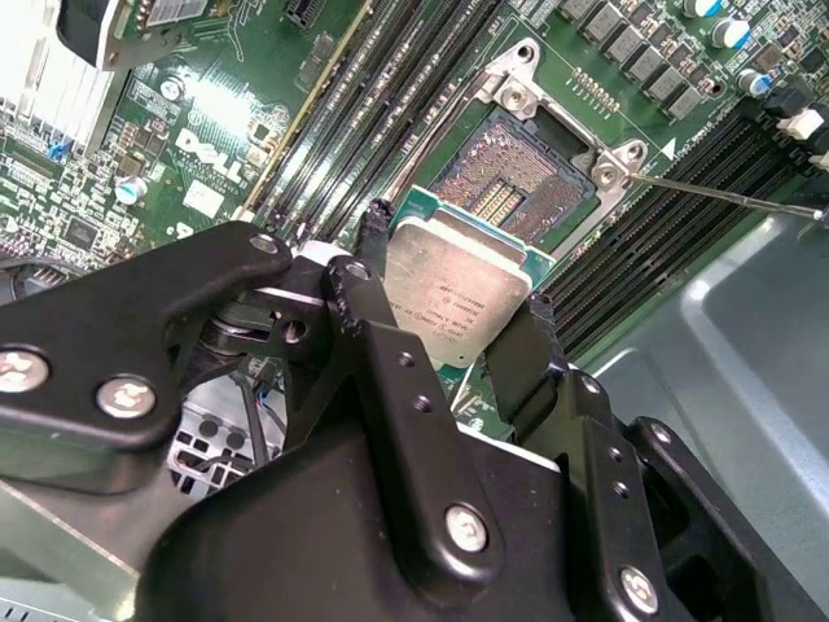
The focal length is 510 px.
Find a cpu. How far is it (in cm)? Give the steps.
Position in the image: (454, 312)
Edge pixels: (387, 247), (507, 322)
Size in pixels = sqrt((507 - 387)**2 + (322 - 247)**2) = 142 px
Physical size ~ 4.1 cm
Depth = focal length * physical size / size in pixels = 510 * 4.1 / 142 = 14.7 cm
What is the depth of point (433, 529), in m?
0.06
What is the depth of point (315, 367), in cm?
11.2
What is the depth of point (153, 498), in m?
0.06
